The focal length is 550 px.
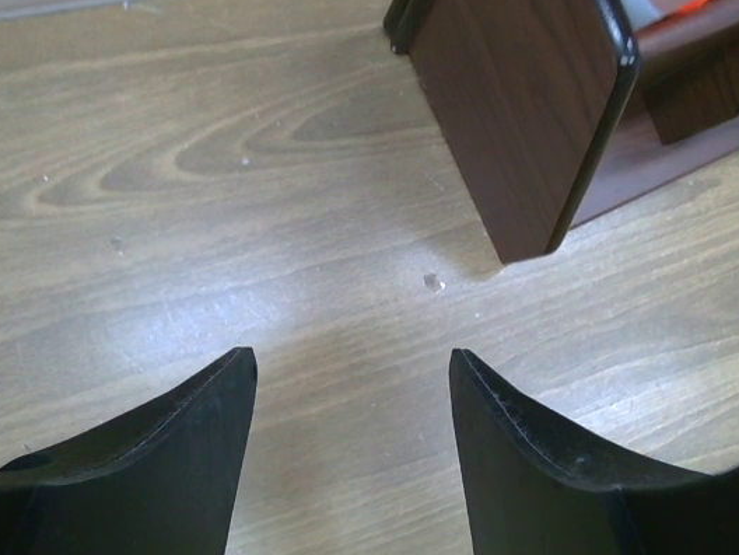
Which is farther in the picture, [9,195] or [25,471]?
[9,195]

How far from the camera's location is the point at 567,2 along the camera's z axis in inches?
6.38

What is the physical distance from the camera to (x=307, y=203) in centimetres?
26.9

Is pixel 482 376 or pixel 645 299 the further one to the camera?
pixel 645 299

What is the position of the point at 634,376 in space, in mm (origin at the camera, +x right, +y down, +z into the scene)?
(141, 52, 286)

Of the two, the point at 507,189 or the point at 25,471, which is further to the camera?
the point at 507,189

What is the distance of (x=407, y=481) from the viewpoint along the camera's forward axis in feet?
0.861

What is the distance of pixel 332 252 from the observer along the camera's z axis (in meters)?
0.269

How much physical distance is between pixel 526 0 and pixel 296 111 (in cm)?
12.9

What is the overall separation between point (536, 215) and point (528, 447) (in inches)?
6.41

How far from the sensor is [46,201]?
0.251 meters

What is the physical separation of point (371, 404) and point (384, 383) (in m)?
0.012

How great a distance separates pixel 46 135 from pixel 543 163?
0.221m

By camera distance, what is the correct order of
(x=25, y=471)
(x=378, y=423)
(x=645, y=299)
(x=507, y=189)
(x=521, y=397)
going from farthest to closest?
(x=645, y=299) > (x=378, y=423) > (x=507, y=189) > (x=521, y=397) > (x=25, y=471)

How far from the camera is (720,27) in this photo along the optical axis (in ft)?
0.546

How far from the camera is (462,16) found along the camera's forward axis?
21.9cm

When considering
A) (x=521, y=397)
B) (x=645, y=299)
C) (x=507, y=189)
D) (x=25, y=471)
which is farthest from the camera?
(x=645, y=299)

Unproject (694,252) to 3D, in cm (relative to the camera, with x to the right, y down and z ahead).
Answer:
(18.0, -1.3, 29.9)

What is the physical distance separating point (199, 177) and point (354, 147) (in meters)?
0.077

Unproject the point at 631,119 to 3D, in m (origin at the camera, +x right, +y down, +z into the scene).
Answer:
(0.120, -0.072, 0.249)

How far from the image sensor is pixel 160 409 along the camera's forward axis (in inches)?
3.91

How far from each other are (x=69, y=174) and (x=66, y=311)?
0.063m

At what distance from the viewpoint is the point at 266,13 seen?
276 mm
